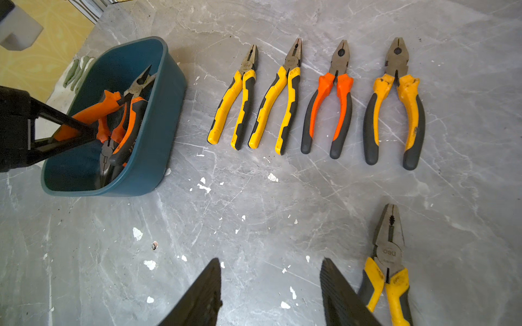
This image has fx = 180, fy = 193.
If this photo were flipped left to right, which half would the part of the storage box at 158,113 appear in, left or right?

right

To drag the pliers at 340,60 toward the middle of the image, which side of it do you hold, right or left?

left

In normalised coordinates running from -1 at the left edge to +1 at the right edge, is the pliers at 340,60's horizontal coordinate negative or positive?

positive

